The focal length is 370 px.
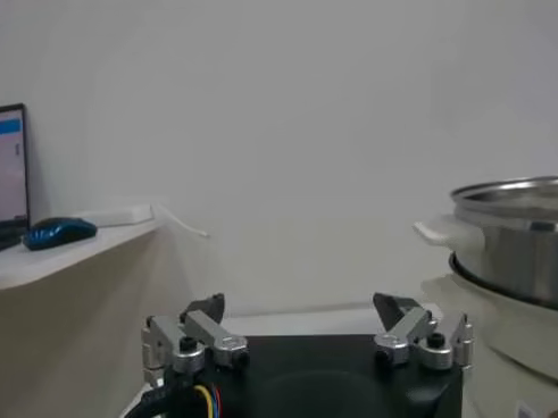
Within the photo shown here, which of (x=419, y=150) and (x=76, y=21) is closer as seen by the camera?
(x=419, y=150)

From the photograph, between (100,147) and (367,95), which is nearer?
(367,95)

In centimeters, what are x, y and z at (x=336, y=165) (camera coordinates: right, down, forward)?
(10.1, -7.6, 65.3)

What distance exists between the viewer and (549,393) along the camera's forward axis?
274 mm

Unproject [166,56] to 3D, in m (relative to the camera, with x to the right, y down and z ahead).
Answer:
(-0.200, -0.271, 0.665)

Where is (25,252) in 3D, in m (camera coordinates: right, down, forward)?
(-0.337, 0.058, 0.492)

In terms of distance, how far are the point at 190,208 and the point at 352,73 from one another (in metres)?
0.38

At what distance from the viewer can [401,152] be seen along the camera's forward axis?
63.5cm

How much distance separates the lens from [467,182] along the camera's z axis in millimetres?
627

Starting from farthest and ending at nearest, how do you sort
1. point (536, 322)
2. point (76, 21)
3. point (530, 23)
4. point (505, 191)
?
point (76, 21), point (530, 23), point (505, 191), point (536, 322)

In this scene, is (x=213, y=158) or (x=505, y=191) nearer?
(x=505, y=191)

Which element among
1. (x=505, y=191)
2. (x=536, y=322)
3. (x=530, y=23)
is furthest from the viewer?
(x=530, y=23)

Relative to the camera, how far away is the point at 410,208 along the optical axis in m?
0.65

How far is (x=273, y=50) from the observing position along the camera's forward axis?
63.8 centimetres

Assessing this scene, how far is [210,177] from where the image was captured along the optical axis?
0.69 m

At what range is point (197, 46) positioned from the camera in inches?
25.76

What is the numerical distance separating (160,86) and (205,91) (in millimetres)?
83

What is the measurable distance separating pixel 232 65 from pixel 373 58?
0.24 meters

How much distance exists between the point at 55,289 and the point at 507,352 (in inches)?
31.79

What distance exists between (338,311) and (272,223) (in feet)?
0.66

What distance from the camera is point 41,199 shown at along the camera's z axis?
0.74 m

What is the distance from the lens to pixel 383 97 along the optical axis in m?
0.62

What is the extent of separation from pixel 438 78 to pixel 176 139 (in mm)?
462
